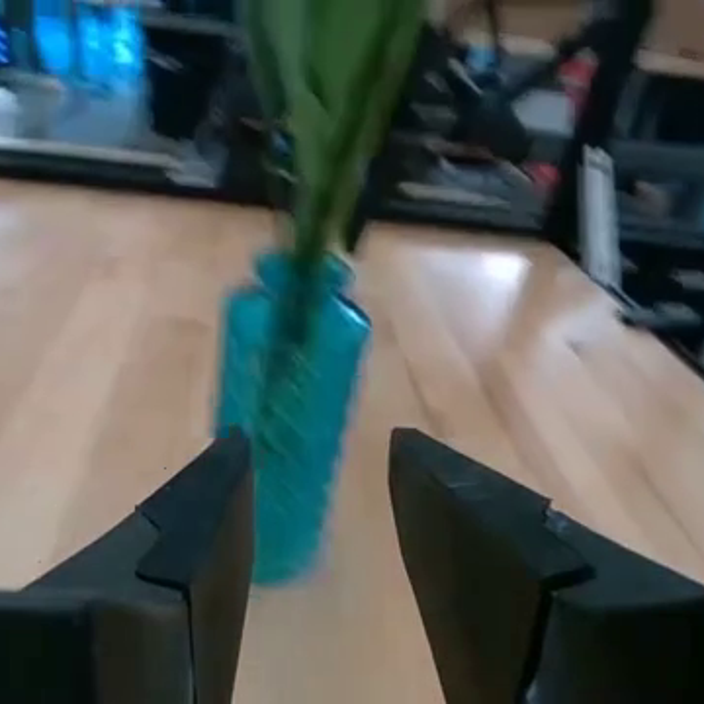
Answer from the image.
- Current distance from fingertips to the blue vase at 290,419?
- 11.0cm.
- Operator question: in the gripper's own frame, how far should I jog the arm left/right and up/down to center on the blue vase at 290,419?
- 0.2cm left, 4.0cm down.
